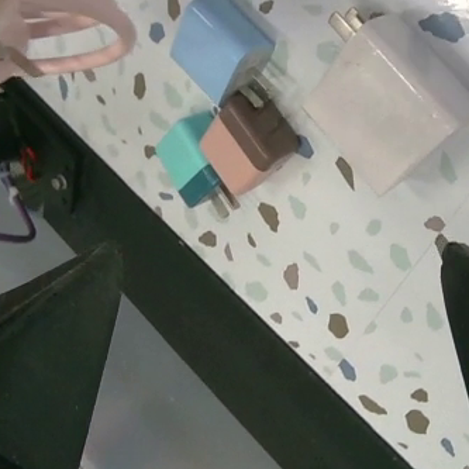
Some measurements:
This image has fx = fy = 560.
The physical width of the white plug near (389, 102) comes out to 0.06 m.
